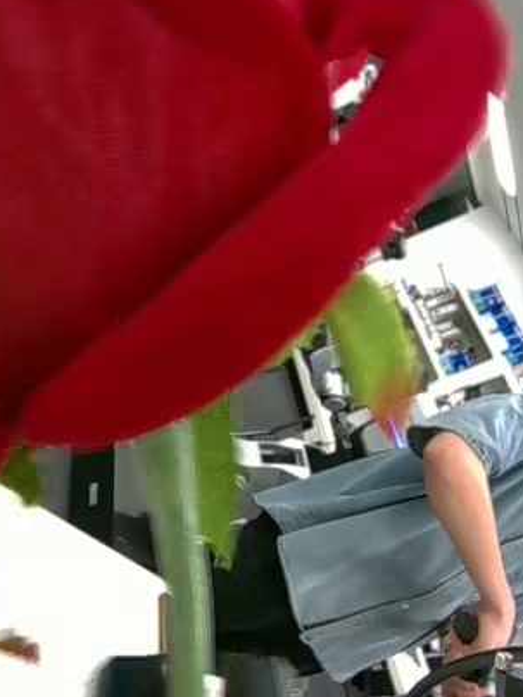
Please verify whether the lens is less than 5 ft from pixel (327, 696).
A) No
B) Yes
=> A) No
How far apart, point to point, are pixel (111, 480) and pixel (361, 654)?
A) 3.7 ft
B) 15.1 ft
C) 1.8 ft
D) 7.5 ft
=> A) 3.7 ft
What's the spatial distance between pixel (289, 651) and pixel (270, 447)?
A) 3.1 ft
B) 0.8 ft
C) 1.6 ft
=> A) 3.1 ft
What's the z-distance of pixel (270, 447) from the camera?
A) 15.4 ft
B) 7.4 ft
C) 31.8 ft
=> B) 7.4 ft
